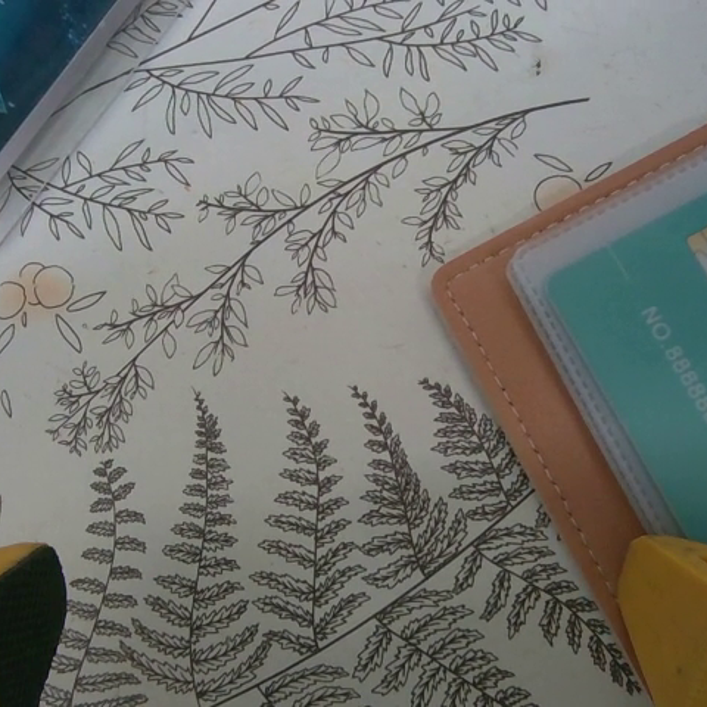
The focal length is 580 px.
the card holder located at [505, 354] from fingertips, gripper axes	30 mm to the right / 27 mm up / 24 mm forward
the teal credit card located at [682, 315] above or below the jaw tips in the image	above
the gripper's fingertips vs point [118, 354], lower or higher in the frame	lower
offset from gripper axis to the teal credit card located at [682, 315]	55 mm to the right / 37 mm up
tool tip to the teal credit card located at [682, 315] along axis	17 mm
